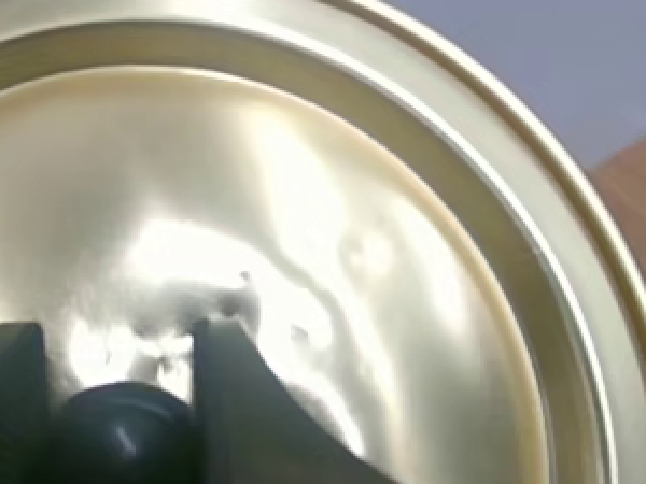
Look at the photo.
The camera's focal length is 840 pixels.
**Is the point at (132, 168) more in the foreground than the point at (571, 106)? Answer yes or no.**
Yes.

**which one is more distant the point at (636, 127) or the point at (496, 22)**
The point at (636, 127).

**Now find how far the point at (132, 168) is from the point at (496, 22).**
30.5 centimetres.

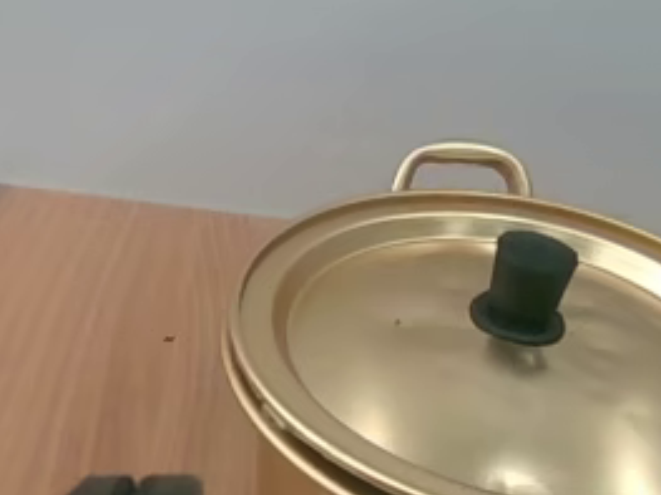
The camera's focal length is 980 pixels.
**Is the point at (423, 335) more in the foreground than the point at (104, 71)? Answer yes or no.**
Yes.

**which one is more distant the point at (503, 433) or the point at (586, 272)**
The point at (586, 272).

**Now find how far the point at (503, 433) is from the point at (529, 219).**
12.3 centimetres.

